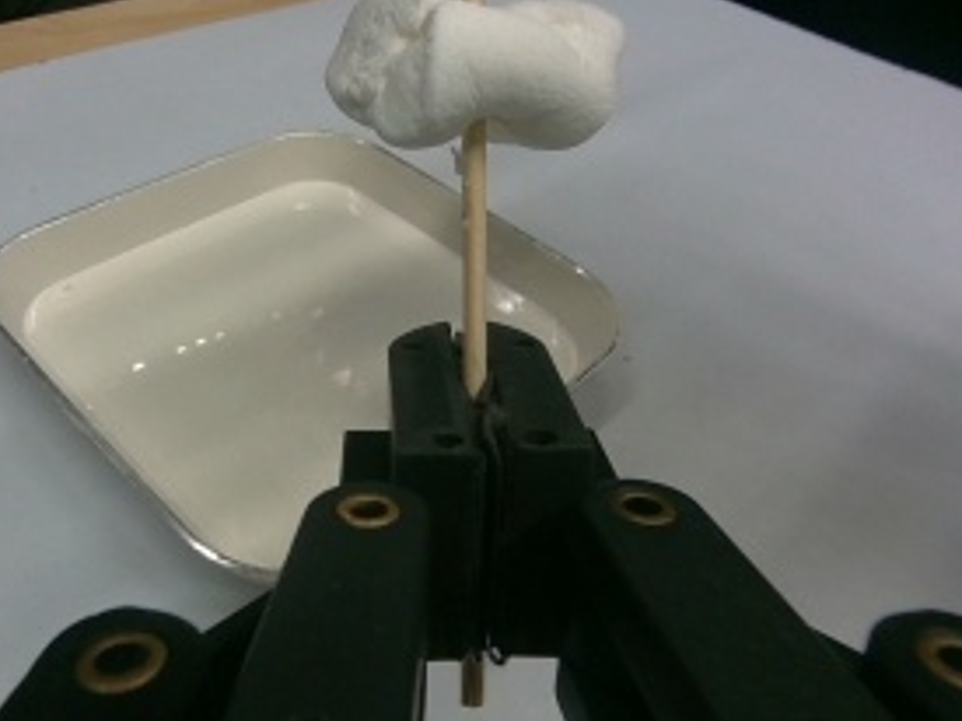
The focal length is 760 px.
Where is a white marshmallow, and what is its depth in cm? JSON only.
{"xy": [442, 64], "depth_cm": 10.1}
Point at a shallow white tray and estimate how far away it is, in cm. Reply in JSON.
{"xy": [204, 302], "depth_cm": 24.3}
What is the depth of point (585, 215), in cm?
30.3
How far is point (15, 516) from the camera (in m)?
0.185
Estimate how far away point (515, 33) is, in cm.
10.2
